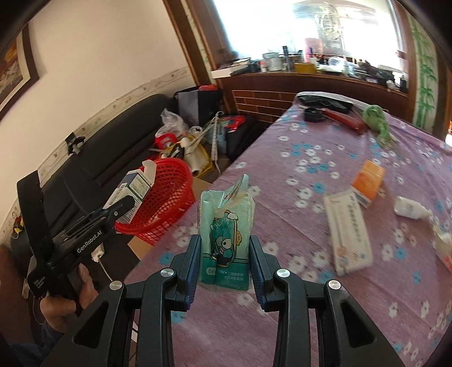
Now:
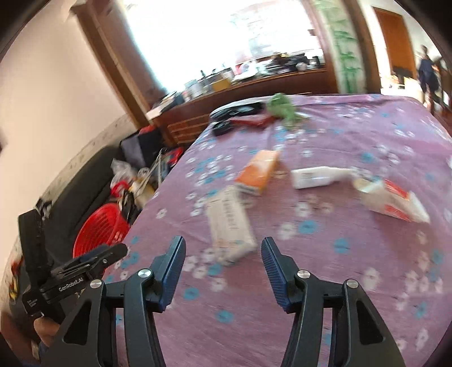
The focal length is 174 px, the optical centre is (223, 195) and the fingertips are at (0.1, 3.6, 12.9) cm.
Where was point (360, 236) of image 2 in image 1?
[427, 273]
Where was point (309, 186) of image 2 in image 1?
[405, 216]
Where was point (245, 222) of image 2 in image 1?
[367, 236]
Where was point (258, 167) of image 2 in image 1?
[371, 179]
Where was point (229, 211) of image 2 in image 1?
[354, 220]
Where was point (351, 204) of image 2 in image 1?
[426, 243]
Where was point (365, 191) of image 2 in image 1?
[442, 239]
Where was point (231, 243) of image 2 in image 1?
[356, 256]
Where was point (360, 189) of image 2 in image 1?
[439, 235]
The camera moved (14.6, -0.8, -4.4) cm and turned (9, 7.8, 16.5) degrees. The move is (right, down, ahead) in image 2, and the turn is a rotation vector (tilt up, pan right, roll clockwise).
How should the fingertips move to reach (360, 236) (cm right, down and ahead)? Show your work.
Same point in image 1: (427, 273)
Lens distortion: too large to triangulate
Depth by eye ≈ 16.2 cm
Right of the camera ≈ 17.2 cm
Down from the camera ≈ 5.2 cm
From the fingertips = (right, down, depth) - fingertips = (17.2, 5.2, 16.2) - (0.1, 3.6, 12.9) = (17.1, 1.6, 3.3) cm
Between the fingers? no
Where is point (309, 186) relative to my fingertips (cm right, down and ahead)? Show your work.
Same point in image 1: (405, 216)
Lens distortion: too large to triangulate
Depth by eye ≈ 24.5 cm
Right of the camera ≈ 13.4 cm
Down from the camera ≈ -1.3 cm
From the fingertips = (right, down, depth) - fingertips = (13.4, -1.3, 24.5) - (0.1, 3.6, 12.9) = (13.3, -4.9, 11.6) cm
Between the fingers? no
